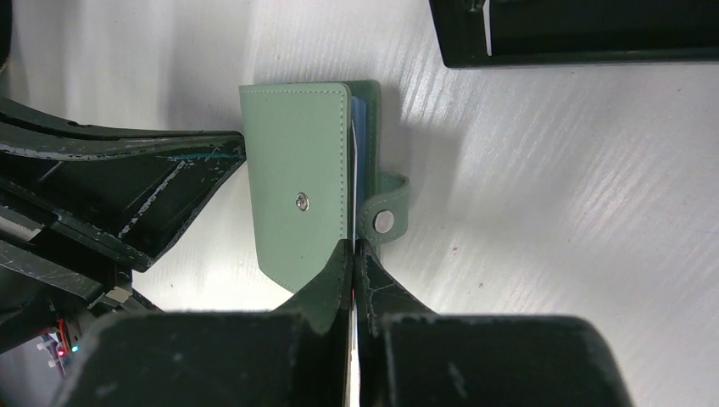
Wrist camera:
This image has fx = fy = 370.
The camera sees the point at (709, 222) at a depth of 13 centimetres.
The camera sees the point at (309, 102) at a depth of 15 centimetres.
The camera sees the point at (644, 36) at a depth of 10 centimetres.
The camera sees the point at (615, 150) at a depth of 13 centimetres.
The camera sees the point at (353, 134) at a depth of 14 centimetres.
